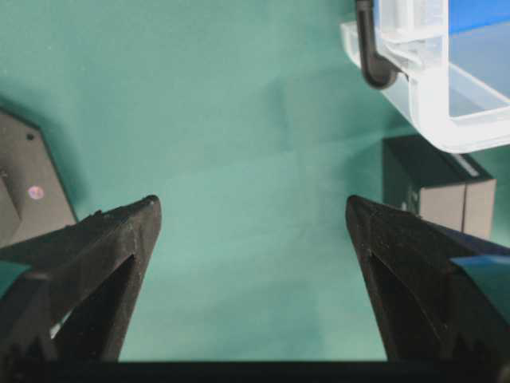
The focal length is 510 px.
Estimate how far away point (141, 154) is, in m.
0.403
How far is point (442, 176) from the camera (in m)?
0.351
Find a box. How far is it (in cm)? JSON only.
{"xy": [445, 187], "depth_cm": 34.2}
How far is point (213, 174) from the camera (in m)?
0.417
